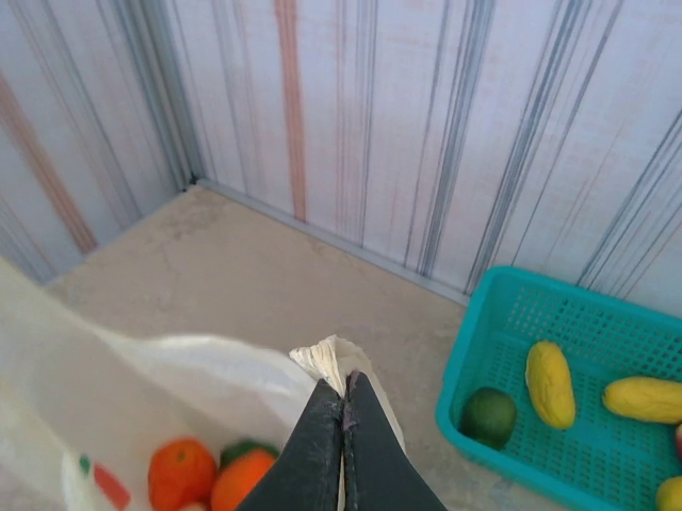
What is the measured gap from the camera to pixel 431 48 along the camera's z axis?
491 mm

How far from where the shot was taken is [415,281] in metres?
0.707

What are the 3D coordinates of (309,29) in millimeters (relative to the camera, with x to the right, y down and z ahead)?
(-39, -303, 566)

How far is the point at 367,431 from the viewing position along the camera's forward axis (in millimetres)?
70

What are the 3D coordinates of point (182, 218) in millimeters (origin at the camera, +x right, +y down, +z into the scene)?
(-299, -66, 804)

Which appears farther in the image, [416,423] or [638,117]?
[416,423]

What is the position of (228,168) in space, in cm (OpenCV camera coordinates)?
(-22.6, -17.3, 86.4)

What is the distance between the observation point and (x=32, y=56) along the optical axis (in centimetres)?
61.1

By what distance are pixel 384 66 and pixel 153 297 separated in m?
0.488

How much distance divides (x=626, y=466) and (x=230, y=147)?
0.782m

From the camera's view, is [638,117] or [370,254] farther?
[370,254]

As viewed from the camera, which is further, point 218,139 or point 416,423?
point 218,139

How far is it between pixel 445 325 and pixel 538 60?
14.48 inches

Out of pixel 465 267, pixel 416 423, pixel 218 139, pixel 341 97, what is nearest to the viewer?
pixel 416 423

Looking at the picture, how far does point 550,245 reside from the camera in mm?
555

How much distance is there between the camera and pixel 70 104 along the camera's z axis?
0.680 meters

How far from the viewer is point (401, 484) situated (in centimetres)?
5.6

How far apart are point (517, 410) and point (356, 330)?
0.238 m

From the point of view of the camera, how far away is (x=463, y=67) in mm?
484

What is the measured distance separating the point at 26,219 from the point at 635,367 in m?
0.942

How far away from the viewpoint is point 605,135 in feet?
1.449

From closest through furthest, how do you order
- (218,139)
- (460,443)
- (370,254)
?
(460,443), (370,254), (218,139)

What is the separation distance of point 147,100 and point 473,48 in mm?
607
